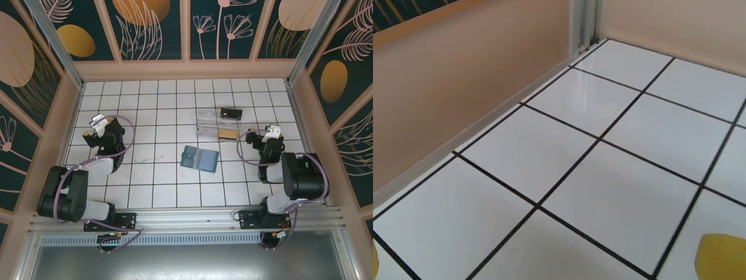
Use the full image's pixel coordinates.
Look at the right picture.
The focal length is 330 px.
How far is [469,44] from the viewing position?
0.345 meters

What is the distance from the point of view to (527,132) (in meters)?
0.335

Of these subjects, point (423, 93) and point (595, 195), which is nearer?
point (595, 195)

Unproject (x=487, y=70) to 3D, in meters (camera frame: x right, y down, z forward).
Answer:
(-0.086, -0.085, 0.386)

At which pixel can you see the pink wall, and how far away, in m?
[408,96], 0.307 m

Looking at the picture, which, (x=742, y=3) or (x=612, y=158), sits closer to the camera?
(x=612, y=158)

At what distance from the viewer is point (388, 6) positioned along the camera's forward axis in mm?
263

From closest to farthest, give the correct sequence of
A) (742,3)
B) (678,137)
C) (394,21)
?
(394,21), (678,137), (742,3)

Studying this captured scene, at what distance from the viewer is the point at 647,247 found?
24.4 centimetres

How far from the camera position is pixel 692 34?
0.446m

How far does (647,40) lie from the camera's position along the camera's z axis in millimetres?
485

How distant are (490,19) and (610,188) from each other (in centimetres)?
22.7

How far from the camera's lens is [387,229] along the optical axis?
0.813 ft

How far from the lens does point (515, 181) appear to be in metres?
0.287

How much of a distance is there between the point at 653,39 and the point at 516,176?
311mm

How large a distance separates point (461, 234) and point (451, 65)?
180 mm

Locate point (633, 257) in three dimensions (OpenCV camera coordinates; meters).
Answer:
(0.052, 0.083, 0.238)

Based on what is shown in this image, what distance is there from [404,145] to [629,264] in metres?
0.247
